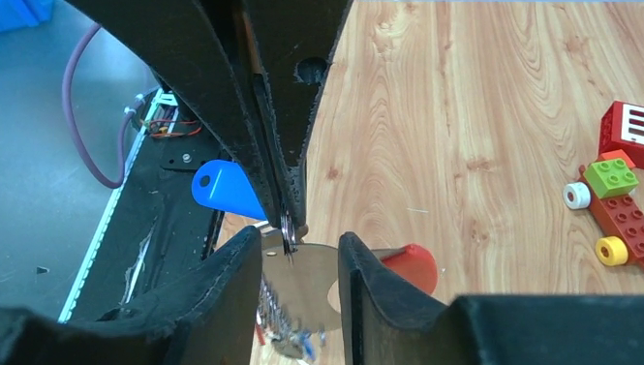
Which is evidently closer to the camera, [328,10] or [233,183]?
[328,10]

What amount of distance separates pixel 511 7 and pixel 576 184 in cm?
34.3

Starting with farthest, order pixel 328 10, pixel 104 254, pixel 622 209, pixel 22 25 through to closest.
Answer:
pixel 22 25 > pixel 104 254 > pixel 622 209 > pixel 328 10

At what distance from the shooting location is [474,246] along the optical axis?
16.79 inches

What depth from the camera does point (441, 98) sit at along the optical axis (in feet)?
1.781

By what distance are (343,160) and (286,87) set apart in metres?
0.400

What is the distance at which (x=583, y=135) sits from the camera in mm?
497

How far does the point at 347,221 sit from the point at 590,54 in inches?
16.61

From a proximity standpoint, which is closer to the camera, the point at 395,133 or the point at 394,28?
the point at 395,133

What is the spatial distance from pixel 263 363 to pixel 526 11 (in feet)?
2.026

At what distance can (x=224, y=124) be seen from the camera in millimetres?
108

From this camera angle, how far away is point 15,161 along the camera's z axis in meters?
0.524

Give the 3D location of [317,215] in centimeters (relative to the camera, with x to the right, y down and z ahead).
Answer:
(-0.5, 3.6, 45.8)

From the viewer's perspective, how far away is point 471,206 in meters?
0.452

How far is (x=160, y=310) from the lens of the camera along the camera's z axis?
77 millimetres

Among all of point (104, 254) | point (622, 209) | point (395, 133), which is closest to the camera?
point (622, 209)

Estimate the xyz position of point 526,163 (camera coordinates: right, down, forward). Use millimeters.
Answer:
(235, -22, 480)

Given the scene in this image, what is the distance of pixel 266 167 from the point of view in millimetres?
127

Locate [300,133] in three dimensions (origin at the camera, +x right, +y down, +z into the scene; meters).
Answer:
(-0.006, -0.014, 0.114)

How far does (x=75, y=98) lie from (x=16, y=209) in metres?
0.183

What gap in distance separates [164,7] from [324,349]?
35.9cm

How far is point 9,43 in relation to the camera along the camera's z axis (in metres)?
0.667

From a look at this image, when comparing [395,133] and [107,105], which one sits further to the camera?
[107,105]
